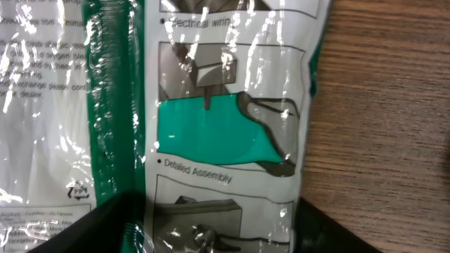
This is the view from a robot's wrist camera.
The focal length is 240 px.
end effector tip to the green packet distance (inches): 2.3
